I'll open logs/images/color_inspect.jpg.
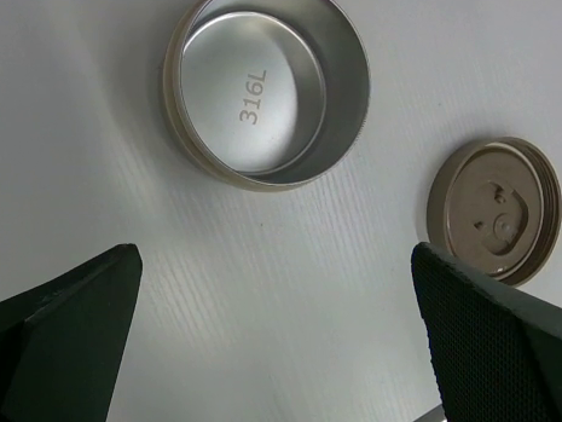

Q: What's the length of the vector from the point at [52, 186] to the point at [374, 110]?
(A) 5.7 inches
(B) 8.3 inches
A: (B)
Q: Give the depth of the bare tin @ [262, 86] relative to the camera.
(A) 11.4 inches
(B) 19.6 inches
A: (A)
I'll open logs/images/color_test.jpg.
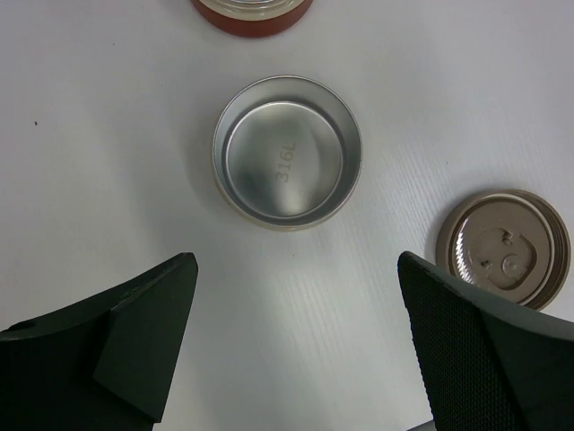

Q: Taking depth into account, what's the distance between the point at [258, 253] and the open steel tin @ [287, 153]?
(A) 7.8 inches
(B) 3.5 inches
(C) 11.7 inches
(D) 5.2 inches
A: (B)
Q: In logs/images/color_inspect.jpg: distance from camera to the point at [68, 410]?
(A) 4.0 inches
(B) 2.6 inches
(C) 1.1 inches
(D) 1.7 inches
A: (A)
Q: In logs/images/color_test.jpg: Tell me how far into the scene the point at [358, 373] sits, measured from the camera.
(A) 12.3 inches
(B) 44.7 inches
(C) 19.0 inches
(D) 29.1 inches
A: (A)
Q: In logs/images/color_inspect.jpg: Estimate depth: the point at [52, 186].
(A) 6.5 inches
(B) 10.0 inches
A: (B)
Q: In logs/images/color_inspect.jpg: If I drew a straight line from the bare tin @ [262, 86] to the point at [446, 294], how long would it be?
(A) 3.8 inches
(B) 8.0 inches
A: (B)
